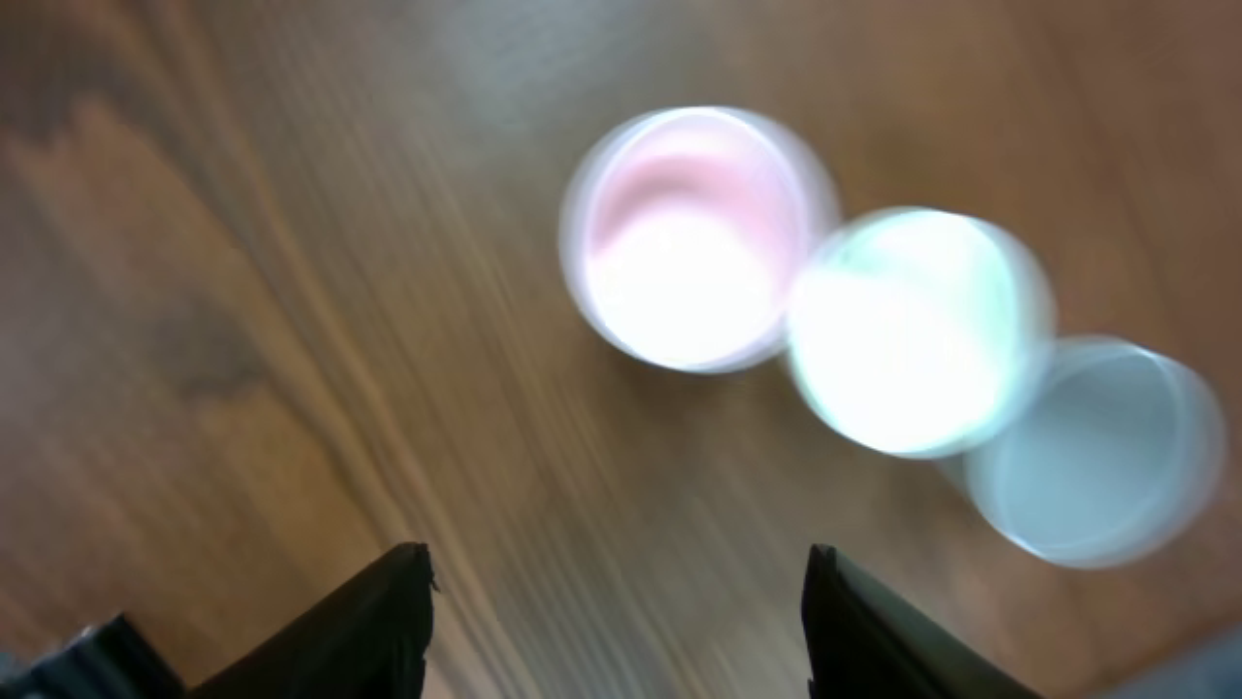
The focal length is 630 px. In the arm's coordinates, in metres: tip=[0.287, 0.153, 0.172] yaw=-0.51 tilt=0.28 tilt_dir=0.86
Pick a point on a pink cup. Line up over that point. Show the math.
Pink cup: at (701, 202)
Going straight down, the gripper lands at: (594, 350)
Offset right in the image ~ 0.044 m
Offset up in the image ~ 0.064 m
Image right, in the arm's axes = (cos(yaw), sin(yaw)) = (cos(-0.51), sin(-0.51)) = (0.873, -0.488)
Image up, in the arm's axes = (-sin(yaw), cos(yaw)) = (0.488, 0.873)
Move = offset right * image right + offset up * image up = 0.044 * (0.873, -0.488) + 0.064 * (0.488, 0.873) = (0.070, 0.034) m
New position = tip + move = (0.287, 0.153) + (0.070, 0.034) = (0.357, 0.187) m
Length of the move = sqrt(0.070**2 + 0.034**2) = 0.078 m
Lined up before the move (within 0.02 m)? 0.078 >= 0.02, so no
